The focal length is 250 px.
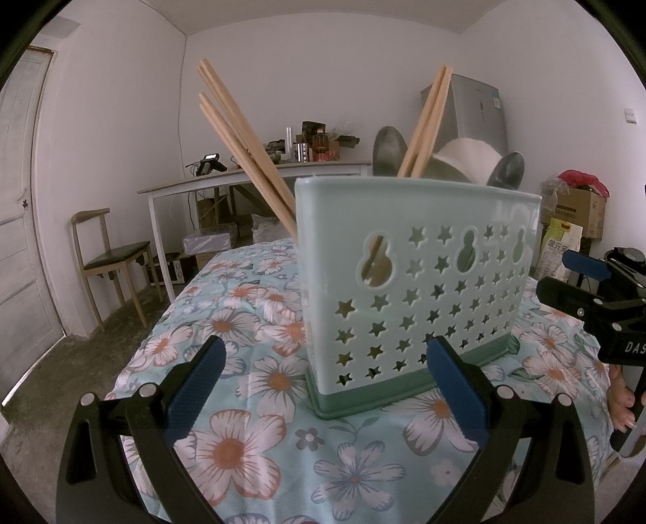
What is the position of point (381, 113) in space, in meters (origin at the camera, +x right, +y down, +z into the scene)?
(0.585, -1.544, 2.045)

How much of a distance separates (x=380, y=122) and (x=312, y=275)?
2.514 meters

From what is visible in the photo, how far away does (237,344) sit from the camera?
0.662 feet

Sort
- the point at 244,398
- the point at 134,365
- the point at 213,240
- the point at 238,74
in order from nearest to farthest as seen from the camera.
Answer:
the point at 244,398
the point at 134,365
the point at 213,240
the point at 238,74

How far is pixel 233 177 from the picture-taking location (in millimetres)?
1128

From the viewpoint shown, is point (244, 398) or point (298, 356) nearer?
point (244, 398)

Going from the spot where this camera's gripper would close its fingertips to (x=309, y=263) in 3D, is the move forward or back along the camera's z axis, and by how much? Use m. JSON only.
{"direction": "back", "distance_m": 0.024}

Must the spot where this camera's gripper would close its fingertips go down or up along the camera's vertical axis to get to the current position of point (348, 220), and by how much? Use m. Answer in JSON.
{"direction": "up", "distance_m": 0.055}

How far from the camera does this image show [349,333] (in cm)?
12.1

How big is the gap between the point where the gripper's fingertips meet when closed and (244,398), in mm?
76

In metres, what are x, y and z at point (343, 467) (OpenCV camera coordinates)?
(0.011, 0.103, 0.098)

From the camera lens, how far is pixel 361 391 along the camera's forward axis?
13.8 cm

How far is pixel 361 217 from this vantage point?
101mm

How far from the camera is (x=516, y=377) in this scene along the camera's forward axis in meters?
0.135

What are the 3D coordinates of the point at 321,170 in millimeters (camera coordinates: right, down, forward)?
(-5, -468, 1103)

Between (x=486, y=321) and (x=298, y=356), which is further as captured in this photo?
(x=298, y=356)

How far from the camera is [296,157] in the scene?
1.434m

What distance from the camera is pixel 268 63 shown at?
1.832m

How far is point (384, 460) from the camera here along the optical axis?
10.0 centimetres

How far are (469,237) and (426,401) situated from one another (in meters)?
0.108

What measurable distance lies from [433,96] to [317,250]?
0.124 metres

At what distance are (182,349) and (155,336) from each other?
56 millimetres

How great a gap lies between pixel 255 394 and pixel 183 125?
9.633ft

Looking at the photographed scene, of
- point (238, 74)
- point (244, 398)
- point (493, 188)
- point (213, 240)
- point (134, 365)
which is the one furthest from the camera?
point (238, 74)

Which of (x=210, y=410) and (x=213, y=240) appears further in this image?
(x=213, y=240)

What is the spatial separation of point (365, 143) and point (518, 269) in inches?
92.73

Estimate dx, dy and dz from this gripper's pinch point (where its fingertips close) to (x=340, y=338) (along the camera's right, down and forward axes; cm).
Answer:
(0.9, 0.0, -1.0)
